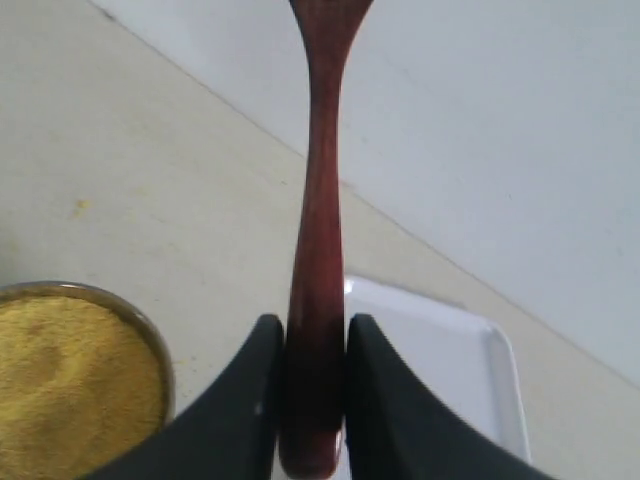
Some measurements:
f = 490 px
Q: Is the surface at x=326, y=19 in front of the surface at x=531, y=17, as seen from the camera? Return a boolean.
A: true
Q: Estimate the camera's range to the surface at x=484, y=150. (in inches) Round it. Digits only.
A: 17
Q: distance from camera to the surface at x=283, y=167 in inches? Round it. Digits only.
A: 21
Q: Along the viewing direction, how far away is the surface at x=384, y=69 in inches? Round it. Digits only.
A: 17
